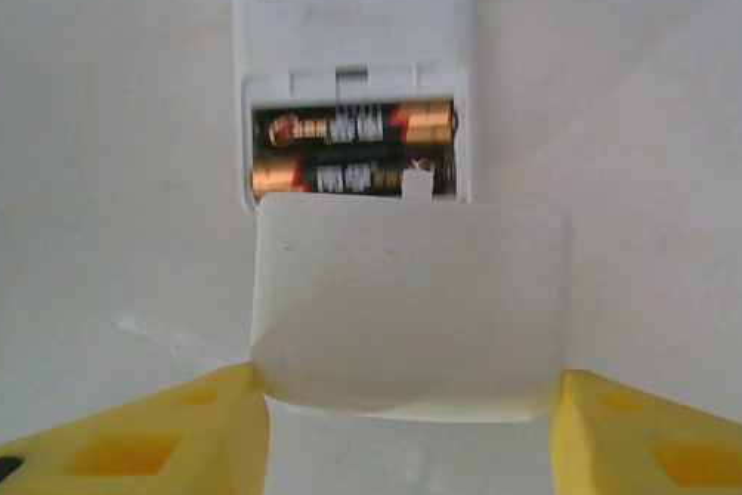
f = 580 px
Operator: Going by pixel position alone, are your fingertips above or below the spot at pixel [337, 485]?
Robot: above
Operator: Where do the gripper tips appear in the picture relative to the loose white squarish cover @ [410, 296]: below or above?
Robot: below
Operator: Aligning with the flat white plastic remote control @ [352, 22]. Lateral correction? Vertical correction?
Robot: left: 0.013 m; up: 0.049 m
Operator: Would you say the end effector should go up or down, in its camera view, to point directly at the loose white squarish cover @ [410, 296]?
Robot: up
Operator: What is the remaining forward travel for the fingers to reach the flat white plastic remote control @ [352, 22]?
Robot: 0.058 m
